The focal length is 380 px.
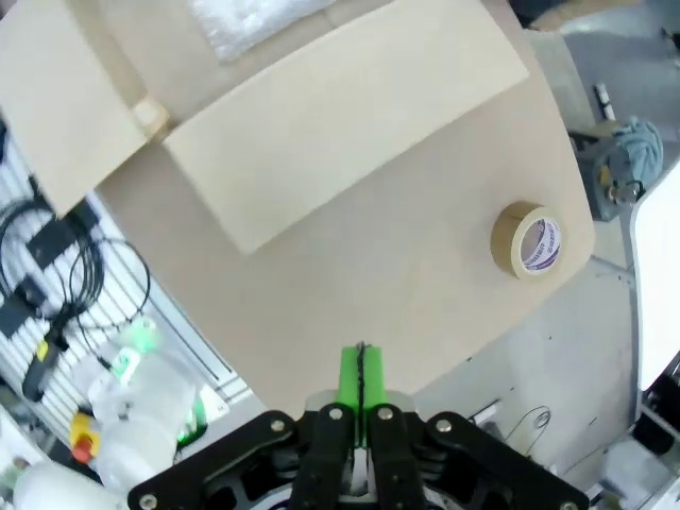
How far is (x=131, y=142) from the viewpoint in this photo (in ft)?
0.926

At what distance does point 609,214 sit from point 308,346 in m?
1.271

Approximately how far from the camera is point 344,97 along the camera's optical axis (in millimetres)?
306

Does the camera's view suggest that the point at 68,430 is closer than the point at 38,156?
No

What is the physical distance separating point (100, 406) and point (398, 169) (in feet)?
1.955

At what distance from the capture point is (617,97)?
1.486 m

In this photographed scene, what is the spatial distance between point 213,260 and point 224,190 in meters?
0.147

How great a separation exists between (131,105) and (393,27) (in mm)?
250

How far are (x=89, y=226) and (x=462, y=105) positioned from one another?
0.551 m

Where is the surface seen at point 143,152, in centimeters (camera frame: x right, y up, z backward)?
(-22.4, 12.8, -38.0)

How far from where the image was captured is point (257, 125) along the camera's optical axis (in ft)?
0.992

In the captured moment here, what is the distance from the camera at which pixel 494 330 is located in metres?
0.555

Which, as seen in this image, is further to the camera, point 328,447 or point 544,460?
point 544,460

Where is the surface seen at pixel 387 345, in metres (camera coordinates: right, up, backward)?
(0.065, -0.113, -0.520)

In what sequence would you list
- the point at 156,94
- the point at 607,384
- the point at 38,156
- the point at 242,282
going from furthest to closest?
1. the point at 607,384
2. the point at 242,282
3. the point at 156,94
4. the point at 38,156

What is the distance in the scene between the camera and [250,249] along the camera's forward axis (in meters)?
0.323

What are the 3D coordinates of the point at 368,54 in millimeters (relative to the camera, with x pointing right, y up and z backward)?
(25, 187, -303)

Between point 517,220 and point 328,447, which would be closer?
point 328,447

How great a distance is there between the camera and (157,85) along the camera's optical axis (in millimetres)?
359

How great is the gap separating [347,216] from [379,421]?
1.195 ft

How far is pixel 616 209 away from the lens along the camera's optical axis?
1.163 metres

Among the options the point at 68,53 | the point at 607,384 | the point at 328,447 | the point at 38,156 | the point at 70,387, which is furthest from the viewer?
the point at 607,384

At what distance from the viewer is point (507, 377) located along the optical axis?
1.819 metres
